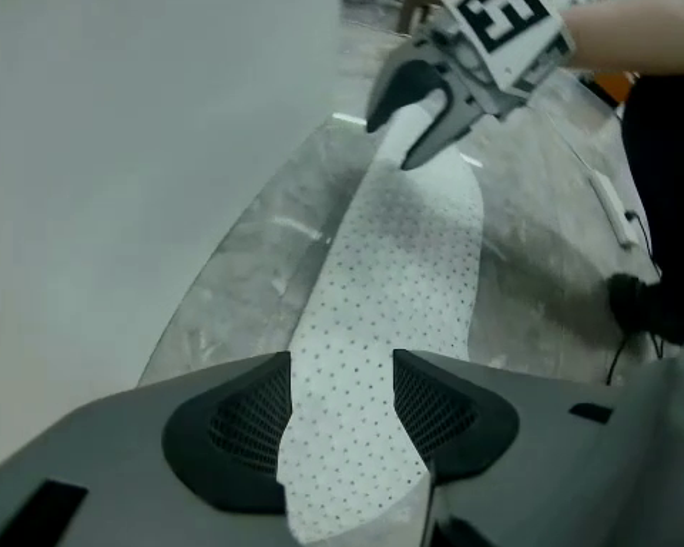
(1) distance the surface at 495,344 and the surface at 147,157
Measure in centimetres. Digits only.
Solution: 42.1
(2) distance the surface at 448,311 and the surface at 448,74
Measure in centimetres. Digits only.
Solution: 24.8
(3) distance the surface at 166,345 and the surface at 386,295
Measure in centimetres. Digits only.
Solution: 28.0
(4) Given the surface at 147,157 and the surface at 386,295, return the one closer to the camera.
Solution: surface at 147,157
